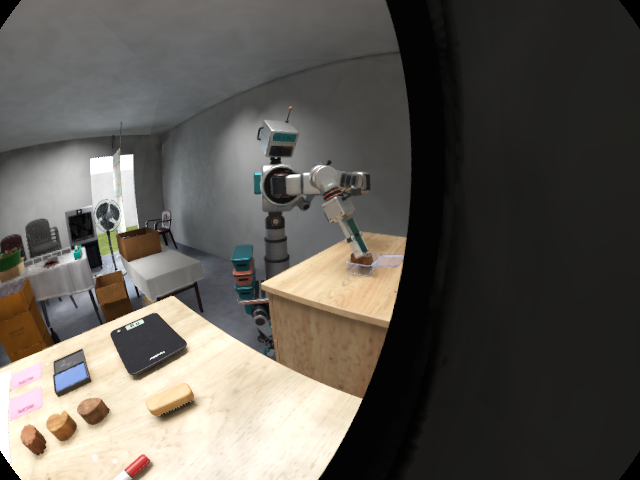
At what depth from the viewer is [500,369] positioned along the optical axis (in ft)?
0.516

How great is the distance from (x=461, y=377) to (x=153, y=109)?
4.399 m

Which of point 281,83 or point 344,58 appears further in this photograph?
point 281,83

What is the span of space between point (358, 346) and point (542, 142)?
56.6 cm

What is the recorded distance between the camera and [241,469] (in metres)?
0.198

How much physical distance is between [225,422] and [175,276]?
1.826 meters

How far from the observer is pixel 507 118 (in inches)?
8.49

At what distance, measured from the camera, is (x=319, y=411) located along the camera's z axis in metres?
0.320

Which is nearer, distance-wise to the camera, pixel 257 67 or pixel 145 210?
pixel 257 67

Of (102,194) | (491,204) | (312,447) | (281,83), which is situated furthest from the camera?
(102,194)

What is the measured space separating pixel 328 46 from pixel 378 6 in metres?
0.758

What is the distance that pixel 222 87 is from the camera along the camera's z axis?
2.450m

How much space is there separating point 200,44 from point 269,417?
2515 millimetres

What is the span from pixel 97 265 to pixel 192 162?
264.0 centimetres

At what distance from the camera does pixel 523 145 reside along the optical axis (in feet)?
0.561

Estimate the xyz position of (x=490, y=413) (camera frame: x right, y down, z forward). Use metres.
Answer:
(0.164, 0.167, 0.133)

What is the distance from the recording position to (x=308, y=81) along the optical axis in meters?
2.199

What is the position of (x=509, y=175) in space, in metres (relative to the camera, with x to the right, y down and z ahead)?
(0.260, -0.089, 0.234)

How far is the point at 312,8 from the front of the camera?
1.081m

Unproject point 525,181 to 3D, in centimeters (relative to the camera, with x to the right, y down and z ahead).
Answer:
(22.2, -6.3, 17.4)

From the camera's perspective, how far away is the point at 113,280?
1852 mm

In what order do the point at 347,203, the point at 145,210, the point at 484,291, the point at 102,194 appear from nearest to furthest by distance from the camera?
the point at 484,291 → the point at 347,203 → the point at 145,210 → the point at 102,194

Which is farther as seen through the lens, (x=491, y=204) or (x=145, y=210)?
(x=145, y=210)
